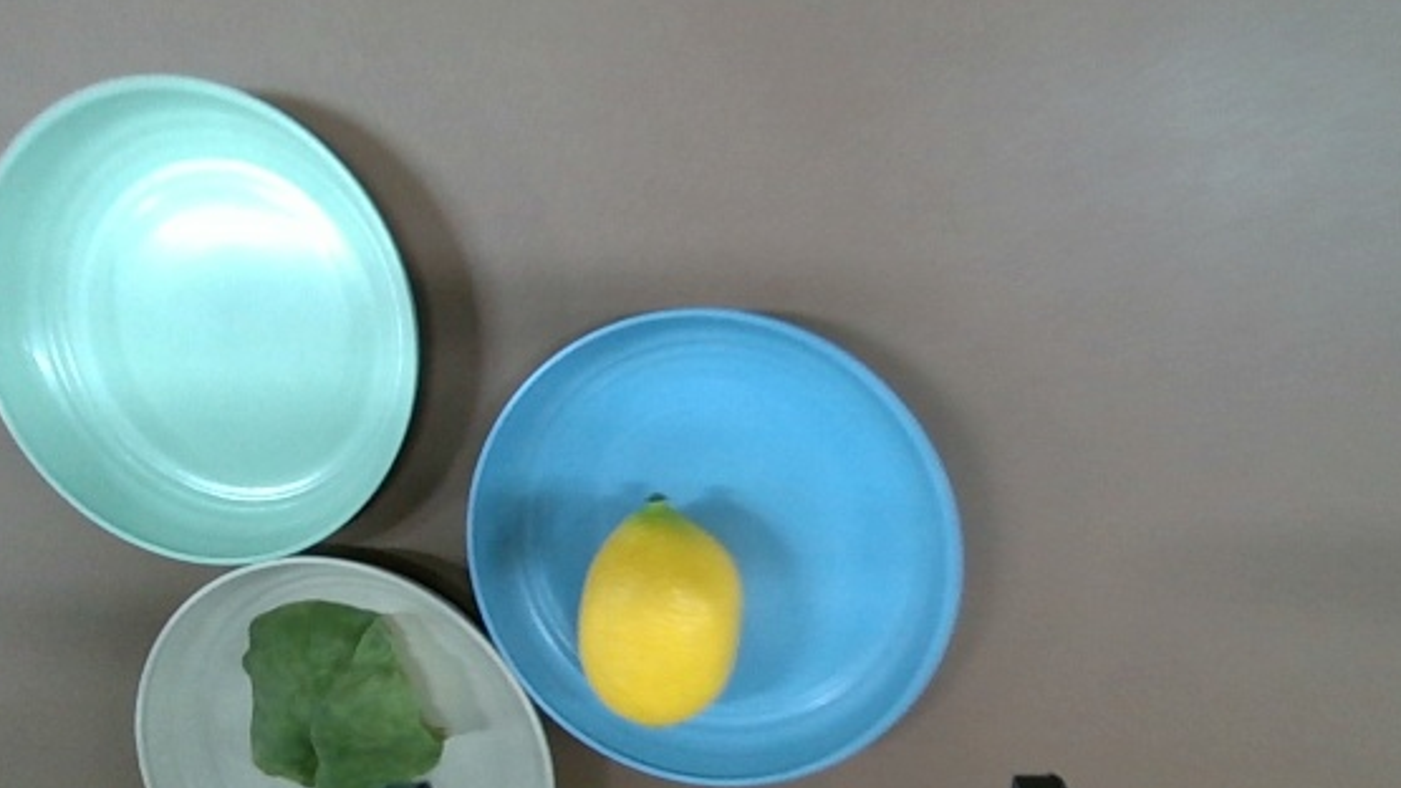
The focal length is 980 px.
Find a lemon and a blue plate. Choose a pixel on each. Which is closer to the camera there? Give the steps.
Lemon: pixel (660, 614), depth ≈ 35.2 cm
Blue plate: pixel (730, 412), depth ≈ 39.3 cm
Depths: 35.2 < 39.3
Closer to the camera: lemon
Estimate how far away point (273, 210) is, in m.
0.392
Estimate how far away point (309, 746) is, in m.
0.433
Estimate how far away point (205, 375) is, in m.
0.415
